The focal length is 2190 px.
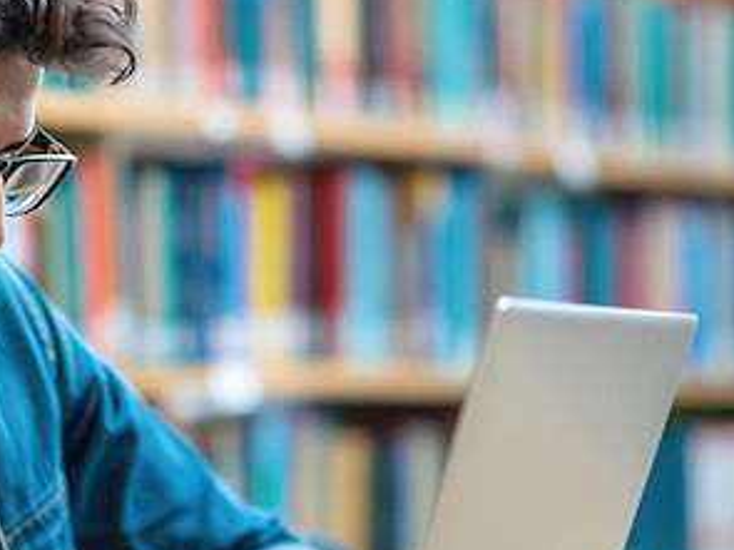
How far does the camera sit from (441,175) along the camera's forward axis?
3.39m

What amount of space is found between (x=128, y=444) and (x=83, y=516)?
2.7 inches

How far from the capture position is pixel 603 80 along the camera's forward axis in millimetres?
3684

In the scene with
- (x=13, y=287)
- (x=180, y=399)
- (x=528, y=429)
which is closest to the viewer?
(x=528, y=429)

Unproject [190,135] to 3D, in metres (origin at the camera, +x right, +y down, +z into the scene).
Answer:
(-0.24, -0.19, 3.02)

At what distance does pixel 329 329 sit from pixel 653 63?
894 mm

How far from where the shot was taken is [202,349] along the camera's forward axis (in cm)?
300

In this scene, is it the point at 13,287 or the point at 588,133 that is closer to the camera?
the point at 13,287

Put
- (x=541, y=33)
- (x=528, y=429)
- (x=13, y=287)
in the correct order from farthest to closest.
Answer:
(x=541, y=33)
(x=13, y=287)
(x=528, y=429)

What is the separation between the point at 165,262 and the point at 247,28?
1.18 ft

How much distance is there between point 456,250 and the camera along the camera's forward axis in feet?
11.1

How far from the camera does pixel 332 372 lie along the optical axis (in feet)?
10.4

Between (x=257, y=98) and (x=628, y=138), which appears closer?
(x=257, y=98)

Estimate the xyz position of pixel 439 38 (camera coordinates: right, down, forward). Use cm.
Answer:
(11, -36, 338)

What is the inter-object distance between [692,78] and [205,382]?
1.28 m

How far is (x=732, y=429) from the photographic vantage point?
383 centimetres

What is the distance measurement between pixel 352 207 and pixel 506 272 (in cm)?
40

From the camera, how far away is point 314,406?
333 centimetres

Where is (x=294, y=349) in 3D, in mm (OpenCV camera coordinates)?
(-104, 108, 3163)

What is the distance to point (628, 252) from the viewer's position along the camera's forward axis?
12.3ft

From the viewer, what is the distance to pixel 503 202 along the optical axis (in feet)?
11.8

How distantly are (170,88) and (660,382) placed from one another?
182 cm

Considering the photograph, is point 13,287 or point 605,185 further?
point 605,185
